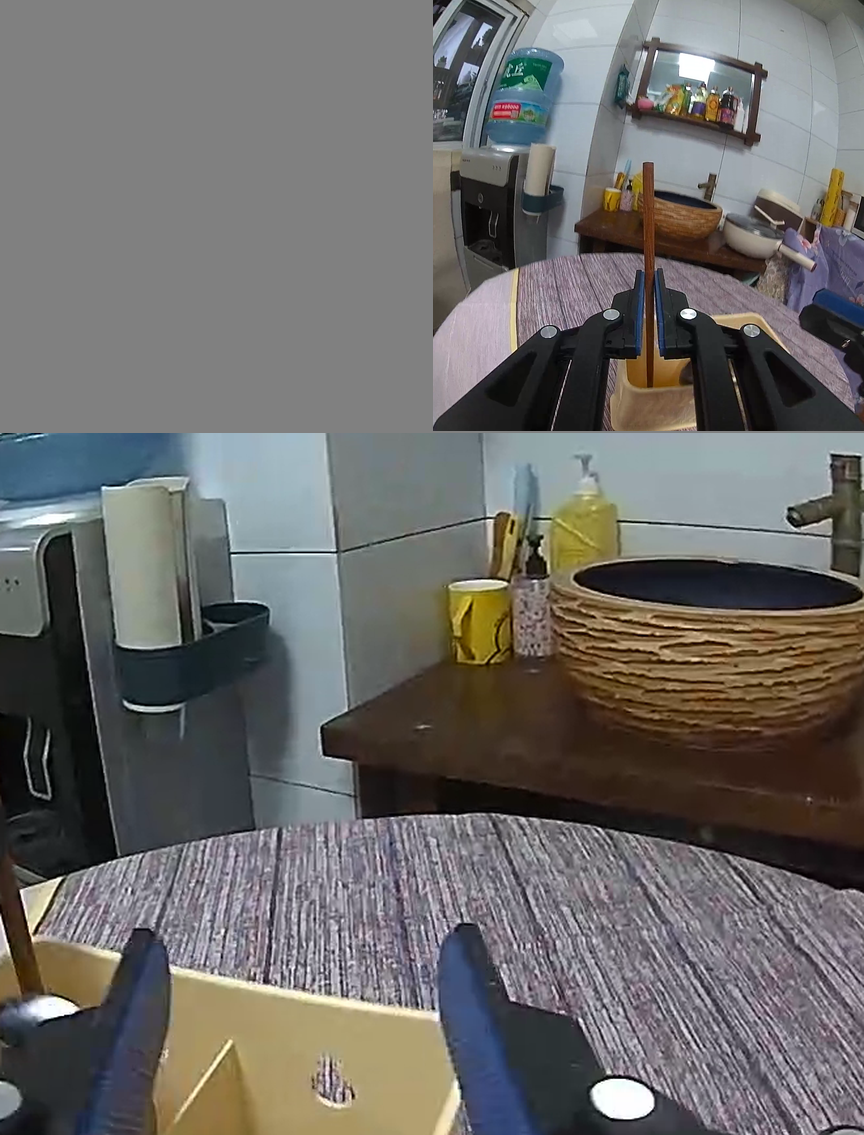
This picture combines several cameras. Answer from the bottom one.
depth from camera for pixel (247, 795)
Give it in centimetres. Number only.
105.6
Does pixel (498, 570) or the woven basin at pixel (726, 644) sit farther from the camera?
pixel (498, 570)
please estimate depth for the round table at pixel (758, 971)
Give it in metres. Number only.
0.443
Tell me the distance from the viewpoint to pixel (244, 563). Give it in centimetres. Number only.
92.3
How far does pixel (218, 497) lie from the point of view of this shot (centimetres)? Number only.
90.4
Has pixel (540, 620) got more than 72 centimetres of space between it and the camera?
yes
